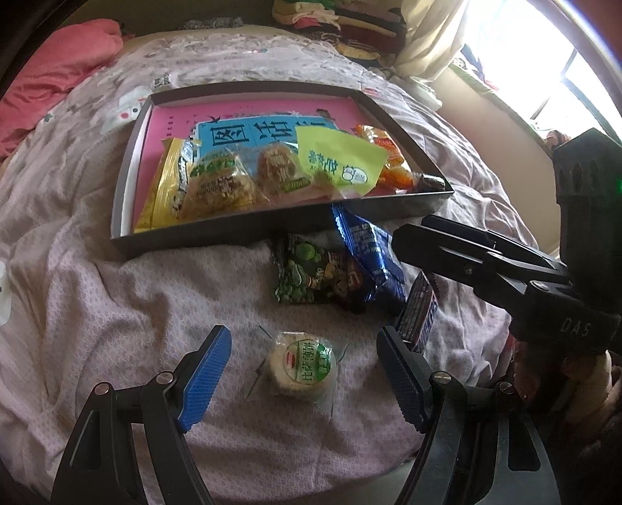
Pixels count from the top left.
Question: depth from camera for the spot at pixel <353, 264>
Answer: 15.1 centimeters.

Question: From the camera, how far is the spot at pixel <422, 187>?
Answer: 21.2 centimeters.

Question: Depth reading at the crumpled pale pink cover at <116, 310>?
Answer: 10.4 centimeters.

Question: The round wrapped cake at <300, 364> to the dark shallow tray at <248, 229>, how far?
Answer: 8.8 centimeters.

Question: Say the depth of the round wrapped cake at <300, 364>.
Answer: 11.9 centimeters.

